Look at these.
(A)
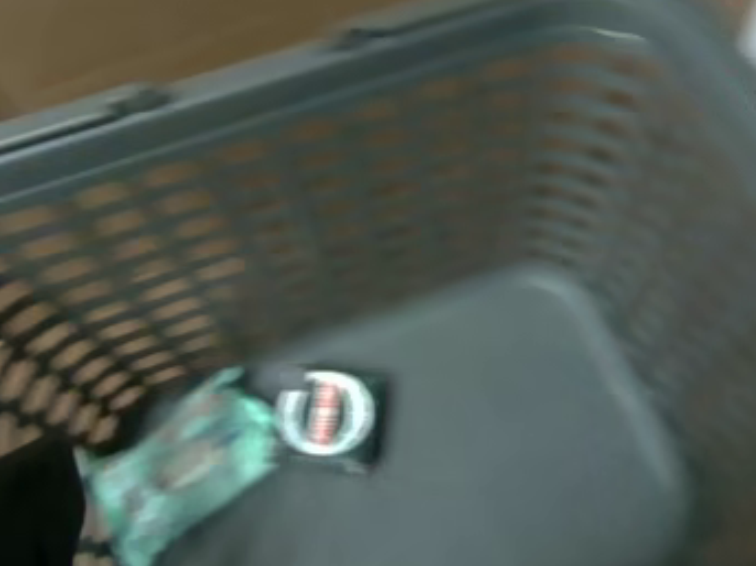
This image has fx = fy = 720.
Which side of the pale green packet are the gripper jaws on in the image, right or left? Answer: right
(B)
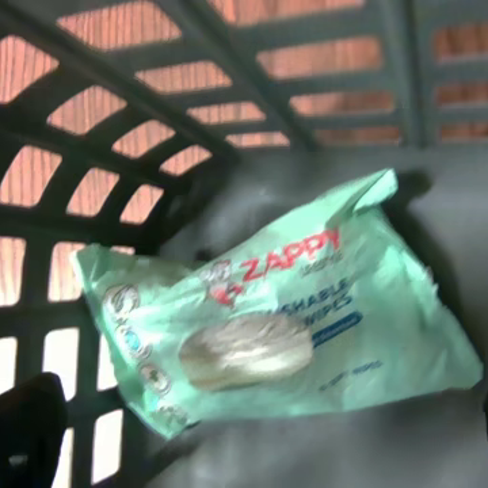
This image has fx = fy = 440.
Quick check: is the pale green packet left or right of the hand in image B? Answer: right
